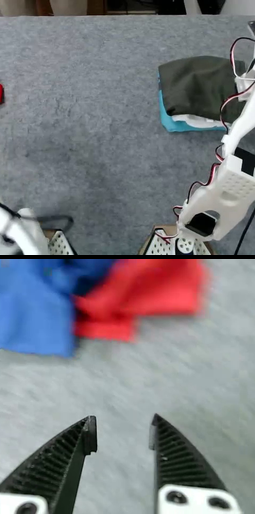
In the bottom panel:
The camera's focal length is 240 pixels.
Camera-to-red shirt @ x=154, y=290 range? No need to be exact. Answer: Around 231 mm.
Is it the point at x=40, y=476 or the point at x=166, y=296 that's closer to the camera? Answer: The point at x=40, y=476 is closer.
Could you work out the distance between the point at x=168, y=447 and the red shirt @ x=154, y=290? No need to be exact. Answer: Somewhere around 173 mm.
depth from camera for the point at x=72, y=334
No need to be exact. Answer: I'd estimate 240 mm.
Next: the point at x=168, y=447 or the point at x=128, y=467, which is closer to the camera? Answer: Pretty sure it's the point at x=168, y=447.
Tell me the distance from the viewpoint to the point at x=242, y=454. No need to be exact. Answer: That's 227 mm.
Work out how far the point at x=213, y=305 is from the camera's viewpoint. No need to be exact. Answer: It's about 250 mm away.
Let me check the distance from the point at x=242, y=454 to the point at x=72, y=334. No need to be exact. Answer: They're about 195 mm apart.
